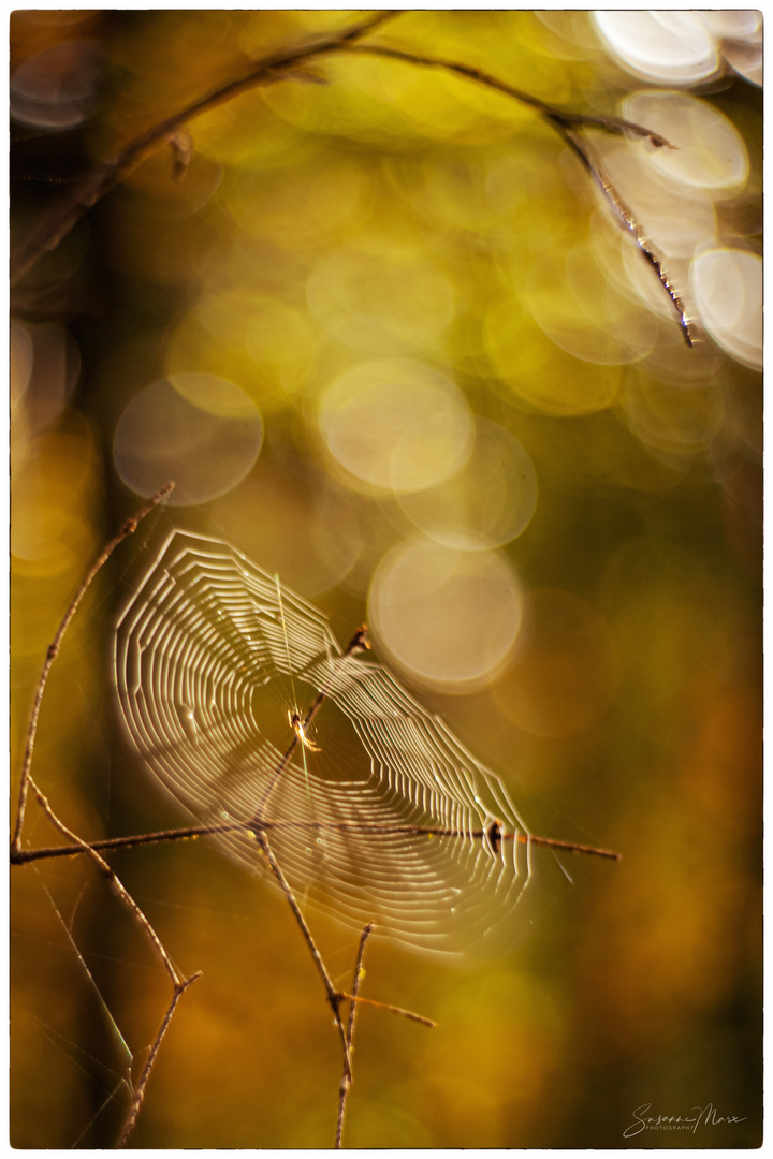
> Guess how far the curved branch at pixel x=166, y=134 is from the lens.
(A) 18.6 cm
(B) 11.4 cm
(A)
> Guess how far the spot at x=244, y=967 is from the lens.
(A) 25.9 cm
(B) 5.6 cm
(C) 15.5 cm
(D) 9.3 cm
(A)
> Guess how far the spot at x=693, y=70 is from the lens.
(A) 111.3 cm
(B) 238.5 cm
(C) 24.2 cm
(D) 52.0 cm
(C)
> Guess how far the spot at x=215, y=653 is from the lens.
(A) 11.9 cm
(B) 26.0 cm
(B)
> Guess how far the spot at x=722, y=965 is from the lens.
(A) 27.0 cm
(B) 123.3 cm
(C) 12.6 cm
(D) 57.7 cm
(A)
